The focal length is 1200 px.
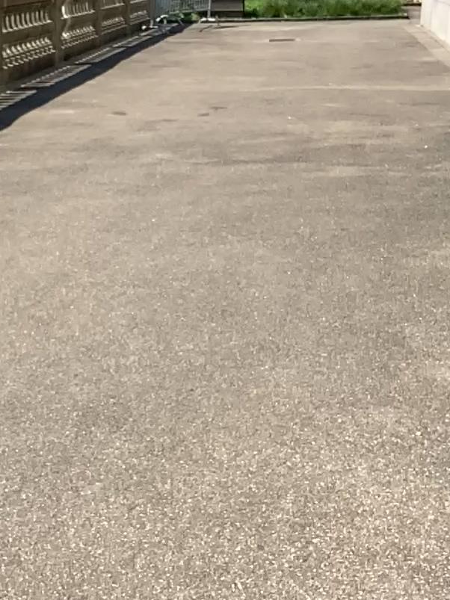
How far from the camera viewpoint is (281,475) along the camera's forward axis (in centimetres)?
351

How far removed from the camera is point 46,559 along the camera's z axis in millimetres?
3013

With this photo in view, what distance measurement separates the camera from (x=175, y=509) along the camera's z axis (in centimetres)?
330

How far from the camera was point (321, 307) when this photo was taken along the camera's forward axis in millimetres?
4998

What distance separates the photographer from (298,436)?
12.4 feet

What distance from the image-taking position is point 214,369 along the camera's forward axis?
14.2ft
